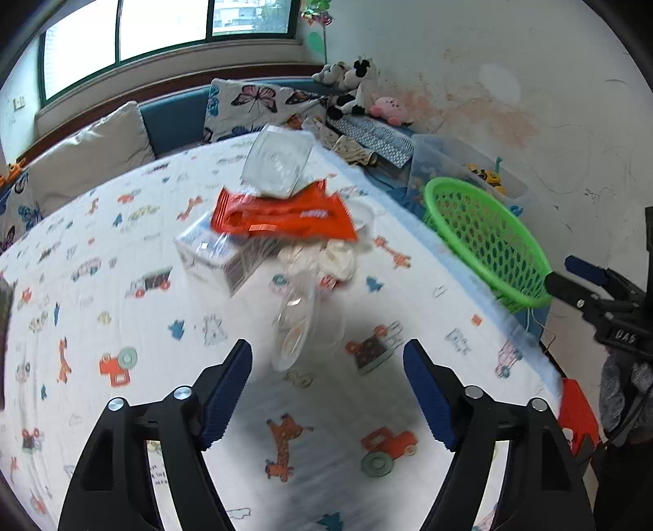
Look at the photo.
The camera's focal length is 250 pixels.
The actual distance between the white carton at (212,257) and the orange wrapper at (281,217) is close to 64 mm.
The printed bed cover at (122,327) lies at a distance from the point at (133,187) of about 281 mm.
From the lens, the orange wrapper at (281,217) is about 177 mm away.
The range from the camera to the white carton at (212,257) is 184 mm.
